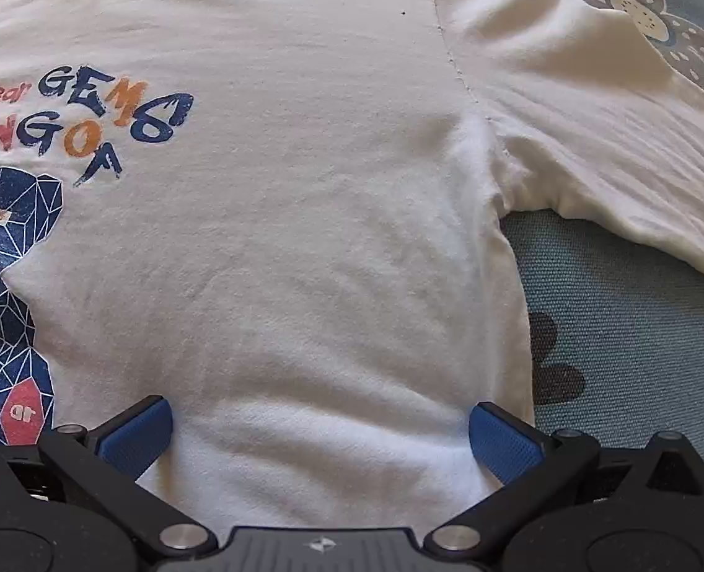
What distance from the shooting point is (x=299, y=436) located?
0.451 feet

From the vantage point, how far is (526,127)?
0.551 feet

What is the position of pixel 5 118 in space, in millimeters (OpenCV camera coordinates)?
(-156, -79, 157)

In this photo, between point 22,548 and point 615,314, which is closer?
point 22,548

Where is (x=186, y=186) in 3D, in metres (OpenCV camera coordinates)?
(-0.058, -0.036, 0.155)

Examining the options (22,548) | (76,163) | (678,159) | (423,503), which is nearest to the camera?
(22,548)

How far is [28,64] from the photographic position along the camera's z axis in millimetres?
166

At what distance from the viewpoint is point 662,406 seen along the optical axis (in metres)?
0.15

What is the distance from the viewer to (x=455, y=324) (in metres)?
0.15

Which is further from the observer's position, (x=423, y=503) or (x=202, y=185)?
(x=202, y=185)

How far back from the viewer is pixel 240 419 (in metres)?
0.14

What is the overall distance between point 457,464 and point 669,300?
4.52 inches

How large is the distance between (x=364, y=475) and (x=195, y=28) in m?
0.19

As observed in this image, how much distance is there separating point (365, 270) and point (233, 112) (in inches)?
3.14

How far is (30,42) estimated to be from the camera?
171mm

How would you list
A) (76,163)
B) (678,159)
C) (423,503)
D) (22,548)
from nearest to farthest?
(22,548) < (423,503) < (76,163) < (678,159)

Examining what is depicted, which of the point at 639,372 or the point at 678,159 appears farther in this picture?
the point at 678,159

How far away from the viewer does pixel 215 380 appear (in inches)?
5.50

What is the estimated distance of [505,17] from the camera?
7.46 inches

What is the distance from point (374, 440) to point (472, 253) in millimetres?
69

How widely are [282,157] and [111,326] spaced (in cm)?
8.4

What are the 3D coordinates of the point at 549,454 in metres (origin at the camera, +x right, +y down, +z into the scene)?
(0.039, 0.032, 0.079)

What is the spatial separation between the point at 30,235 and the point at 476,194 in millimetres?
165
